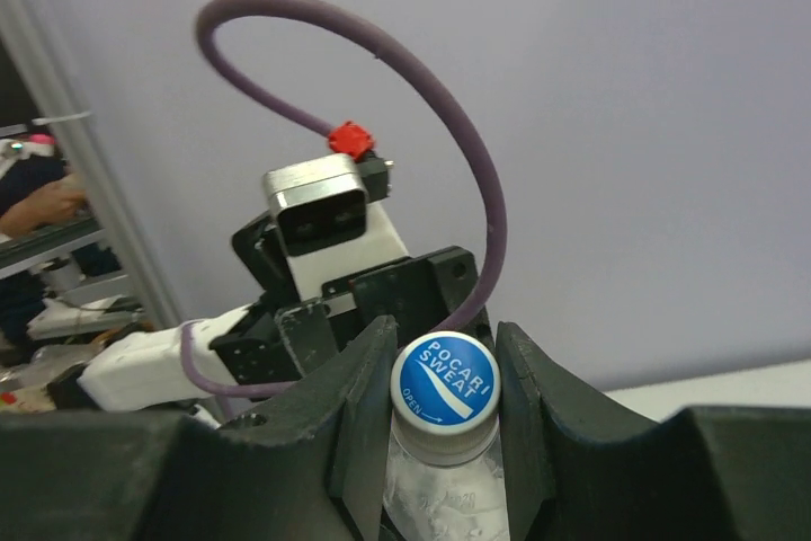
Can you tell whether the blue label is broader than 5.6 cm? (Y/N)
N
What depth would a depth sensor at the camera report for the bottle? No need to be exact.
Approx. 12 cm
Guess how far the blue label is from the lens. No need to be exact.
Approx. 13 cm
